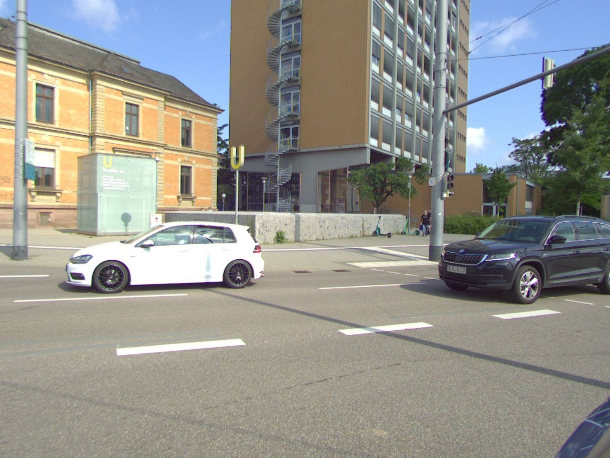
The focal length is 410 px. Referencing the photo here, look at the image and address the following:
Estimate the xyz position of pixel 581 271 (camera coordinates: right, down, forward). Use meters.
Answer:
(5.47, 0.80, 8.75)

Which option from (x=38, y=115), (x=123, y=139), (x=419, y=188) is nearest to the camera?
(x=38, y=115)

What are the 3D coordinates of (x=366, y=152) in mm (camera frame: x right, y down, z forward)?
(5834, -7114, 39922)

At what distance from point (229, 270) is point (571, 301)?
6.75m

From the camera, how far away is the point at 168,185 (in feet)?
114

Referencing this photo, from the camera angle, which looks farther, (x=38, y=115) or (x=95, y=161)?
(x=38, y=115)

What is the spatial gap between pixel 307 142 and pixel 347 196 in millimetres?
7143

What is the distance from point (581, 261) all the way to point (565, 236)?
27.2 inches

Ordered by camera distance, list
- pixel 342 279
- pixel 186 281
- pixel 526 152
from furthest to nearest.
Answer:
pixel 526 152, pixel 342 279, pixel 186 281

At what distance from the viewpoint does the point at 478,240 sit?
29.1 feet

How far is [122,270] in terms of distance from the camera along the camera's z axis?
7.89m

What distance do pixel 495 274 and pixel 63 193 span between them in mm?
28032

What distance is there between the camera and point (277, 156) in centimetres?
4258

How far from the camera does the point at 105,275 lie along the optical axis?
762 centimetres

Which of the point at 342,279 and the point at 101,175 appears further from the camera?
the point at 101,175

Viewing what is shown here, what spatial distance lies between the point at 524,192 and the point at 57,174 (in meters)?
40.5

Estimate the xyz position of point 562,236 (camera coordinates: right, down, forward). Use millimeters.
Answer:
(4969, 129, 8472)

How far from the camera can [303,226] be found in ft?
69.1

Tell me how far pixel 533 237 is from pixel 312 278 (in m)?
4.92

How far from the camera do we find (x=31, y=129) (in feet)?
82.6

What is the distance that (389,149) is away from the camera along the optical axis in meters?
45.6

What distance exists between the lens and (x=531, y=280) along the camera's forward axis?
8.00 meters

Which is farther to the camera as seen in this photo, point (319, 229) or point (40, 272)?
point (319, 229)
